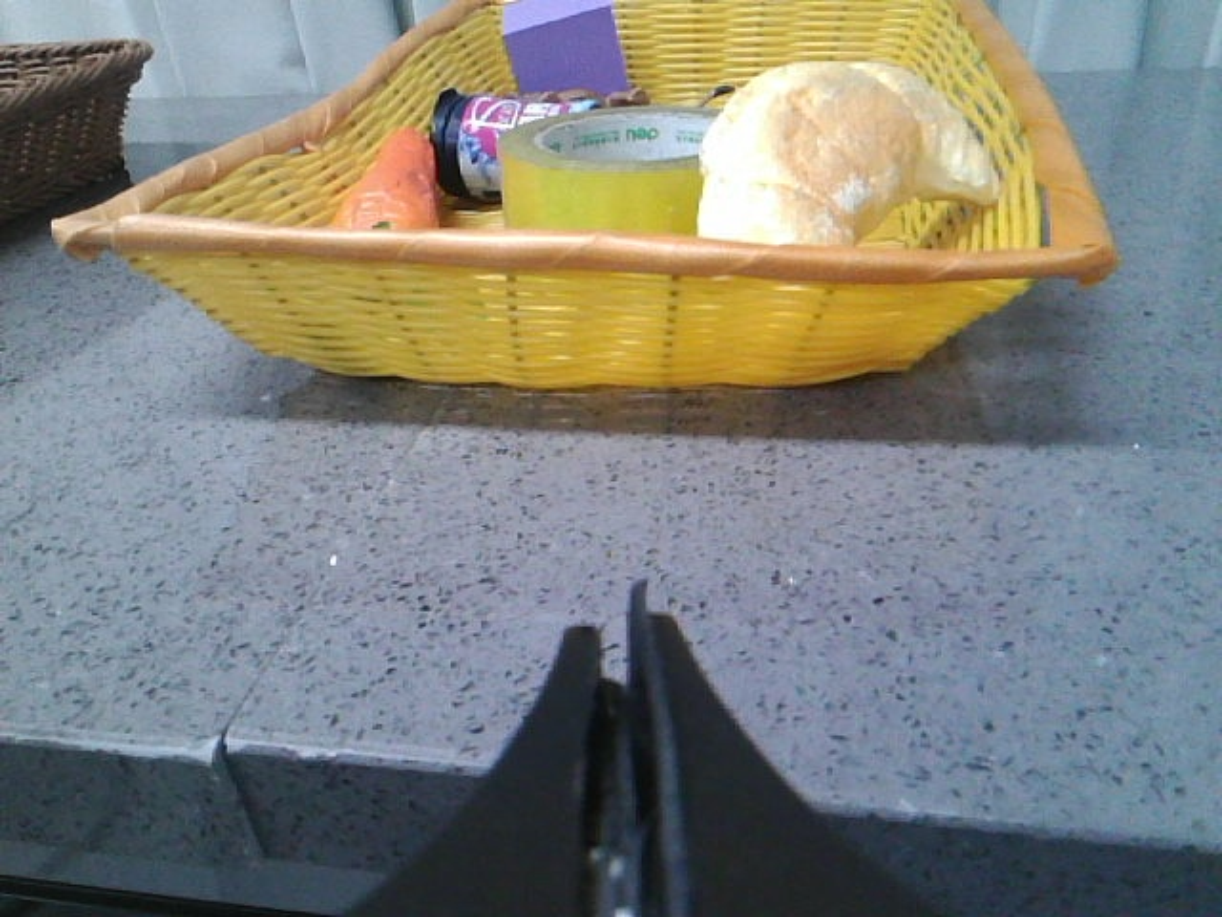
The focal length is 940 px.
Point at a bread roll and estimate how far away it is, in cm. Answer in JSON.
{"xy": [841, 153], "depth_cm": 27.9}
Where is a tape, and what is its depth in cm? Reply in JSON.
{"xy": [602, 172], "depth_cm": 32.2}
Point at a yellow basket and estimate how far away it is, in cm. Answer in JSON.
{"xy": [573, 318], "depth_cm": 27.9}
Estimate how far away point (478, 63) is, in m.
0.553
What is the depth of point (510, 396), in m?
0.313
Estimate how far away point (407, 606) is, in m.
0.226
